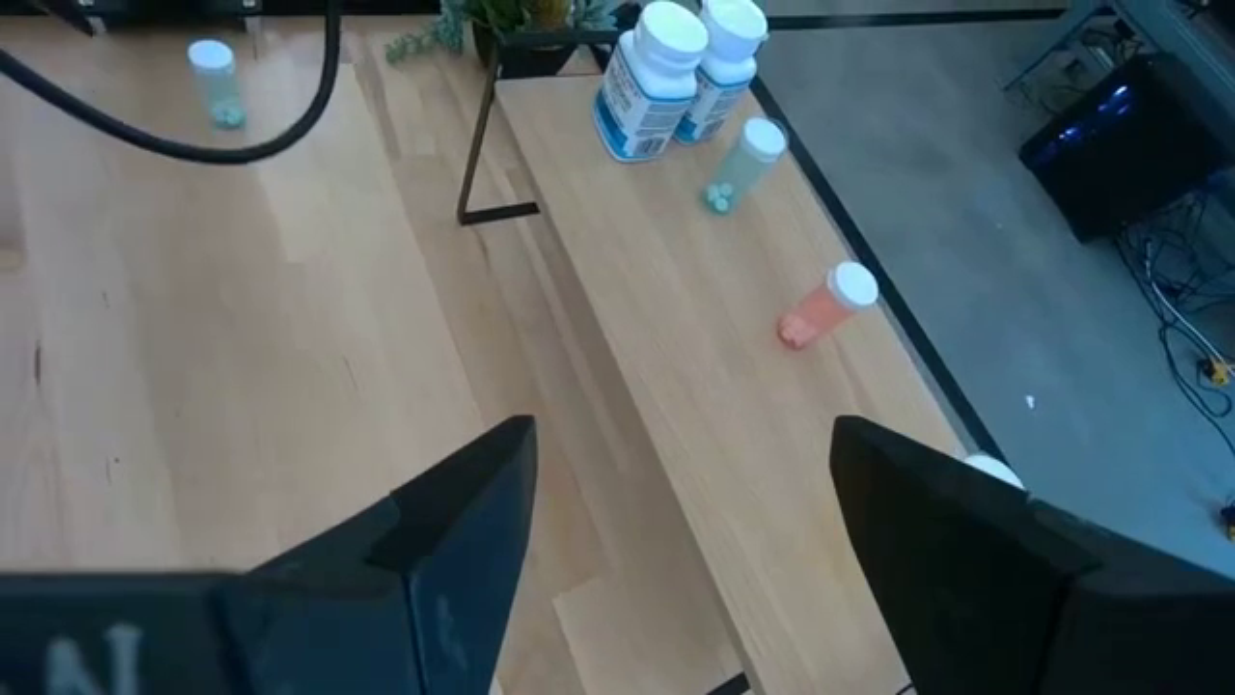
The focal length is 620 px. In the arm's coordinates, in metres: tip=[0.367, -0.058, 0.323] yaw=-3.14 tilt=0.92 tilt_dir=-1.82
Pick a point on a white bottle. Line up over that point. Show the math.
White bottle: at (645, 97)
Where the gripper would land: (468, 622)
Error right in the image ≈ 0.045 m
Error up in the image ≈ 0.252 m
Image right, in the arm's axes = (cos(yaw), sin(yaw)) = (cos(-3.14), sin(-3.14)) = (-1.000, -0.002)
Image up, in the arm's axes = (-sin(yaw), cos(yaw)) = (0.002, -1.000)
Move = error right × image right + error up × image up = 0.045 × (-1.000, -0.002) + 0.252 × (0.002, -1.000) = (-0.044, -0.252) m
Goal = tip + move = (0.367, -0.058) + (-0.044, -0.252) = (0.323, -0.310) m
Distance to move = √((-0.044)² + (-0.252)²) = 0.256 m
Already lined up (within 0.02 m)? 0.256 ≥ 0.02, so no
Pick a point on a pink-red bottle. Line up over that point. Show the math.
Pink-red bottle: at (846, 292)
Where the gripper would land: (468, 622)
Error right in the image ≈ 0.155 m
Error up in the image ≈ 0.145 m
Image right, in the arm's axes = (cos(yaw), sin(yaw)) = (cos(-3.14), sin(-3.14)) = (-1.000, -0.002)
Image up, in the arm's axes = (-sin(yaw), cos(yaw)) = (0.002, -1.000)
Move = error right × image right + error up × image up = 0.155 × (-1.000, -0.002) + 0.145 × (0.002, -1.000) = (-0.155, -0.145) m
Goal = tip + move = (0.367, -0.058) + (-0.155, -0.145) = (0.212, -0.203) m
Distance to move = √((-0.155)² + (-0.145)²) = 0.212 m
Already lined up (within 0.02 m)? 0.212 ≥ 0.02, so no
